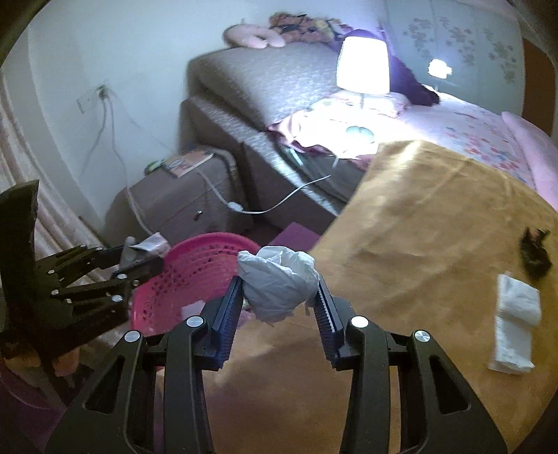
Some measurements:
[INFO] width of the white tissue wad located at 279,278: 3.9 cm
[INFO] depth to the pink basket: 32.8 cm
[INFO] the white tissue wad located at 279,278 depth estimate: 10.6 cm
